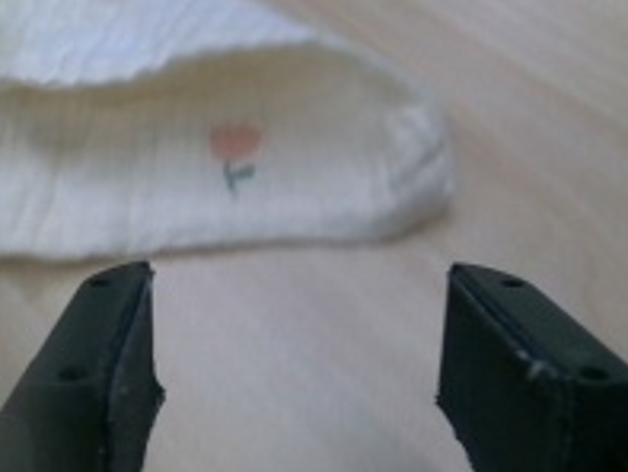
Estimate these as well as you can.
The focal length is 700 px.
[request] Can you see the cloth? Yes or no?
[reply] Yes.
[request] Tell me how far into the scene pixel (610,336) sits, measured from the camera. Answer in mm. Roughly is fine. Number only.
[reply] 151
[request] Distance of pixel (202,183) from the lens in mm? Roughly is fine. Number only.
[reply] 181
